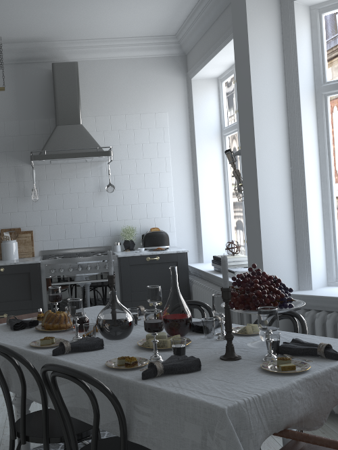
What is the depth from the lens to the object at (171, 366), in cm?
234.5
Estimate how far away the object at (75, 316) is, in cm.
305.6
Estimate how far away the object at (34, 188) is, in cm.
650.1
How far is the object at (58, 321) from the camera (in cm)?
340.7
